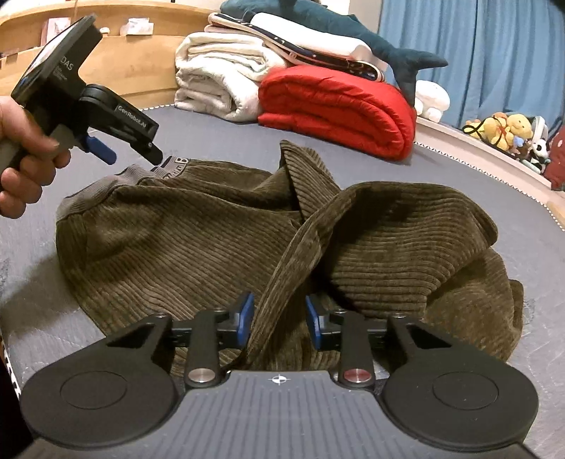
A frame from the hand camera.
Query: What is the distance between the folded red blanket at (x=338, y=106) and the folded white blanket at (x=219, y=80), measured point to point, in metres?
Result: That's roughly 0.500 m.
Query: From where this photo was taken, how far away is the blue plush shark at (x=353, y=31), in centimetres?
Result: Somewhere near 77.1 cm.
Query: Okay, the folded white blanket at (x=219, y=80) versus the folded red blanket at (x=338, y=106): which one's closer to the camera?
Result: Pretty sure it's the folded red blanket.
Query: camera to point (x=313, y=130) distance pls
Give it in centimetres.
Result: 85.4 cm, roughly.
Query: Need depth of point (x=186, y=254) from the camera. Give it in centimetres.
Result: Depth: 26.4 cm.
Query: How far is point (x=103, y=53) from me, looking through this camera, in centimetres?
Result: The camera is 72.1 cm from point (x=103, y=53).
